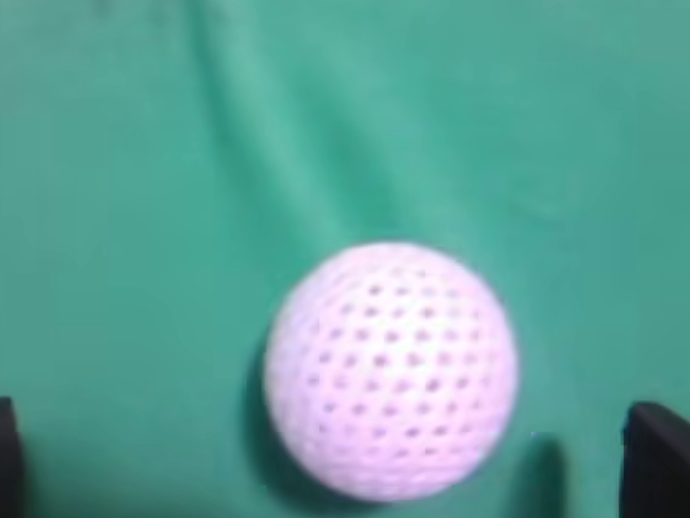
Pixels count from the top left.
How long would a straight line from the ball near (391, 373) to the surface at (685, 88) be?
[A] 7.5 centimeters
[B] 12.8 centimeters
[A]
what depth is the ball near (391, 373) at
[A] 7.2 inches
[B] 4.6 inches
[B]
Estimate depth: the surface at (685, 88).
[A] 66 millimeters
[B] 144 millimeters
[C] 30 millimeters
[B]
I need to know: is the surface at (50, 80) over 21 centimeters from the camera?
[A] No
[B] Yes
[A]
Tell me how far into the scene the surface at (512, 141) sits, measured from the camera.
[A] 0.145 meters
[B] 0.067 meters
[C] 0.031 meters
[A]
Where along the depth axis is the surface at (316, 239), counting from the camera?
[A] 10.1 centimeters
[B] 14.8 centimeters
[B]
